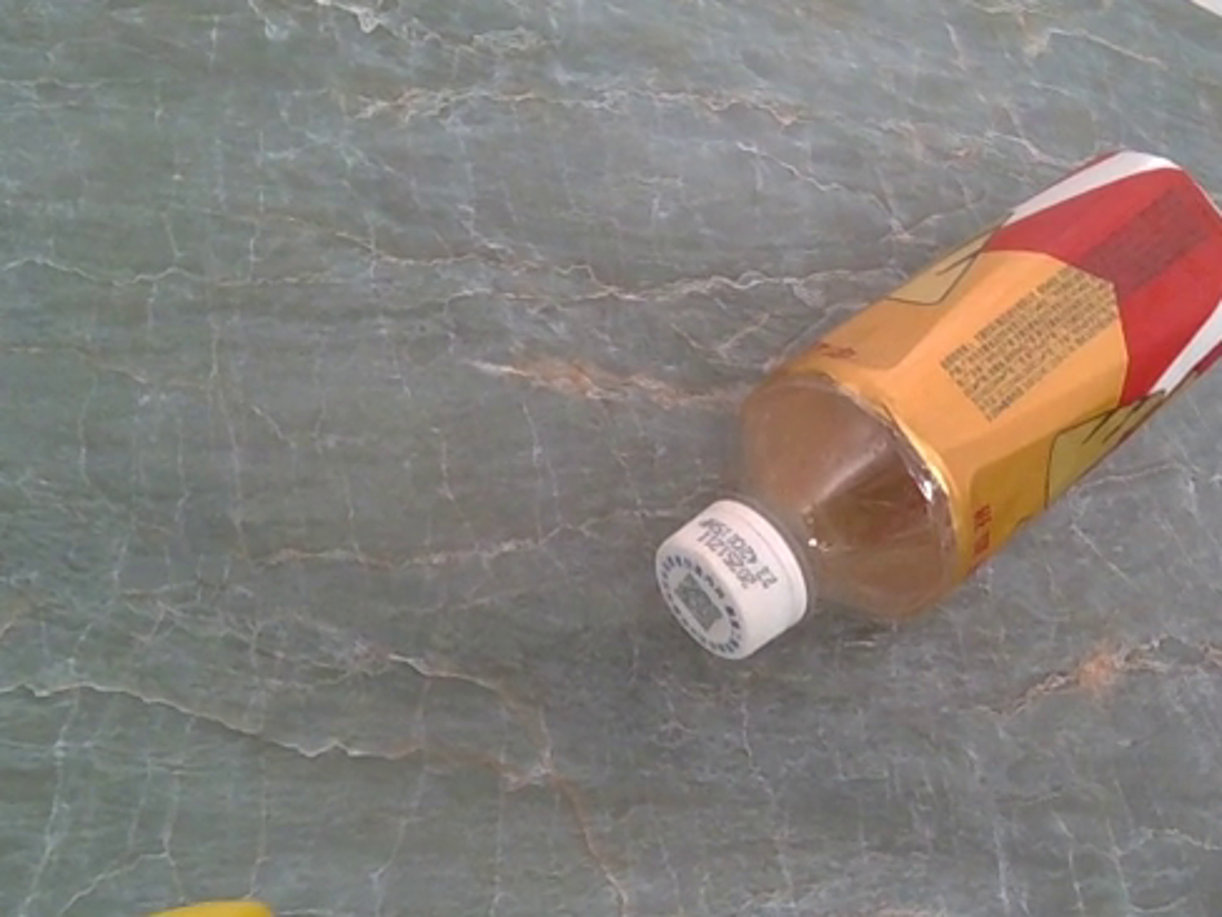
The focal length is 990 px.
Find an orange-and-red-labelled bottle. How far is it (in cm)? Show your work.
Pixel: (972, 412)
Edges: (862, 308), (1030, 517)
Size in the image = √((1030 − 862)² + (517 − 308)²) = 268 px
Actual size ≈ 6.1 cm
Distance = focal length × actual size ÷ size in the image = 990 × 6.1 ÷ 268 = 22.5 cm
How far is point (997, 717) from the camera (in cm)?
25.8
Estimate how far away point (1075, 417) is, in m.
0.222
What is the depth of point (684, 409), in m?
0.260
